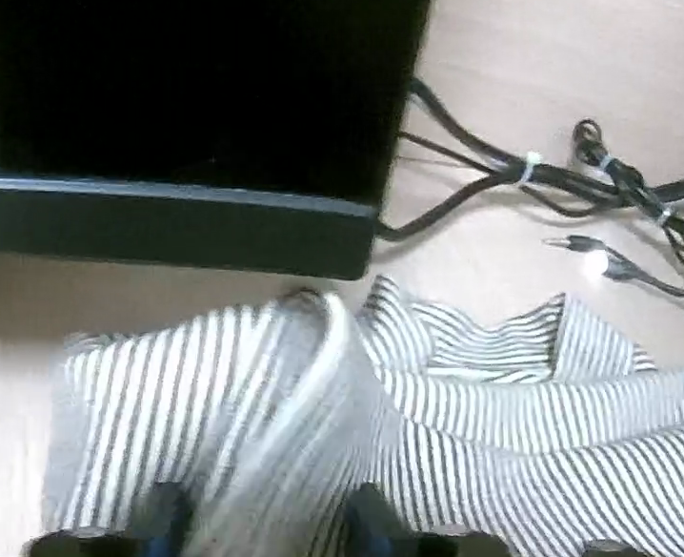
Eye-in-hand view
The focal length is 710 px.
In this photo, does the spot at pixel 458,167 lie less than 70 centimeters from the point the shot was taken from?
Yes.

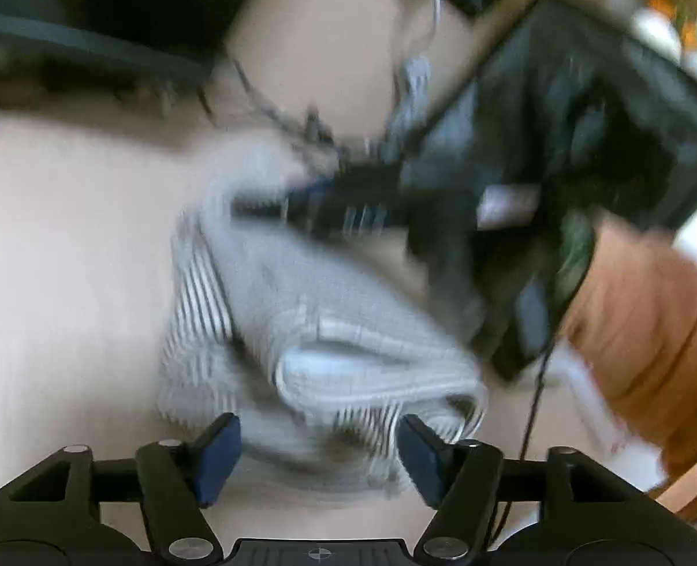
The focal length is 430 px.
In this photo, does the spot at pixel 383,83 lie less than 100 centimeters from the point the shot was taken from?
Yes.

